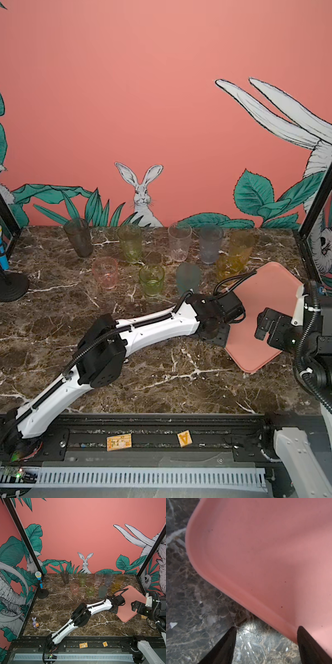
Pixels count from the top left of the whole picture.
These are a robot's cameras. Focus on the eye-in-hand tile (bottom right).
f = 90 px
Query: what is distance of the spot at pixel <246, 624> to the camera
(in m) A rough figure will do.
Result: 0.11 meters
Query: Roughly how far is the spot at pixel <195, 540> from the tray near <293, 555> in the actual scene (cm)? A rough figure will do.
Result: 10 centimeters
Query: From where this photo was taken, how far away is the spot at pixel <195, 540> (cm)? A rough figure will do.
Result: 10 centimeters
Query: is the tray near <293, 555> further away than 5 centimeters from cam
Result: yes
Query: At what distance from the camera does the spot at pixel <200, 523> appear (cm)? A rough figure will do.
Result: 10 centimeters
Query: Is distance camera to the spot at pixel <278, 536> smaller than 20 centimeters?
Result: yes
